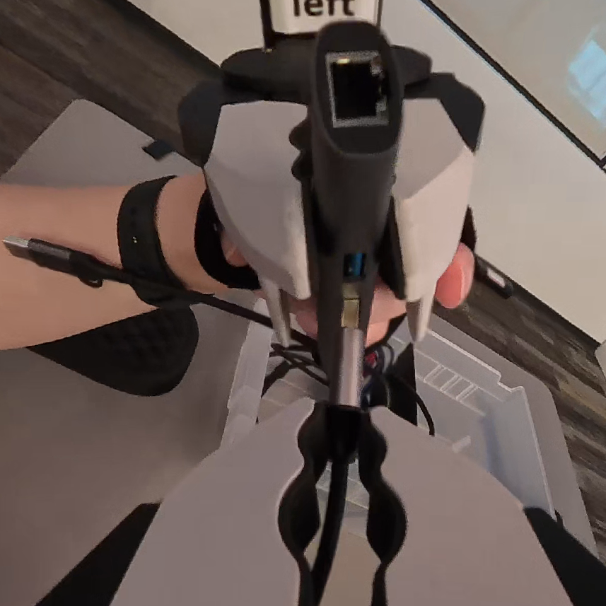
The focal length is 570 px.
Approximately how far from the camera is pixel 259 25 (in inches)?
109.59

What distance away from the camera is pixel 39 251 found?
0.303 meters

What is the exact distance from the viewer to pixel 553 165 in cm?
300.1

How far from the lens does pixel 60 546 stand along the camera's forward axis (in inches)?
13.35

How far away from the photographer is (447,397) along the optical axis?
612 mm

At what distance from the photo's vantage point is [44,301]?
0.324 meters

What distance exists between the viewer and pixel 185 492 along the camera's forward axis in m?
0.096

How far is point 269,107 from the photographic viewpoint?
191 mm

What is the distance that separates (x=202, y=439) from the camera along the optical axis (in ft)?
1.498
